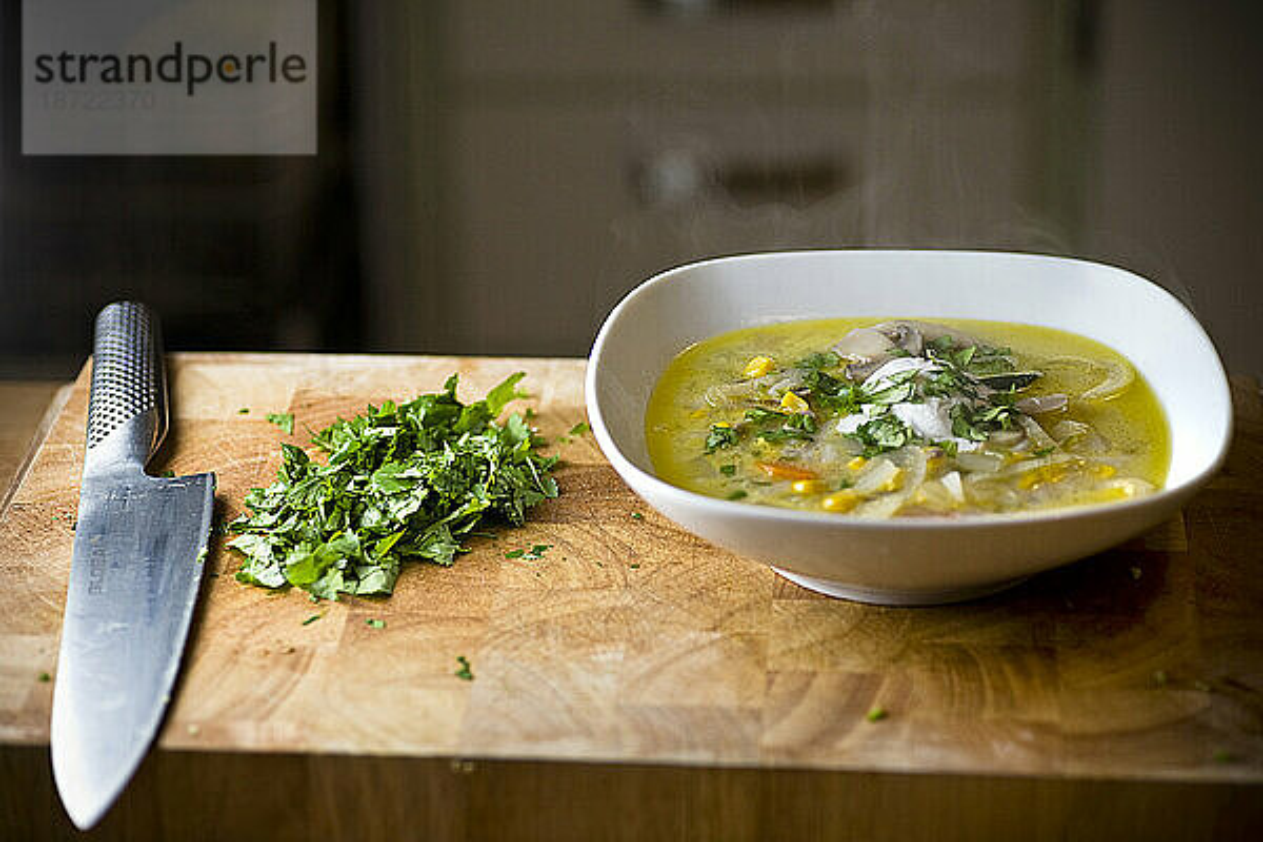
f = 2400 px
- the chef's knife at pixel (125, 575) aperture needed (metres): 0.039
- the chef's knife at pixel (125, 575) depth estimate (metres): 0.720
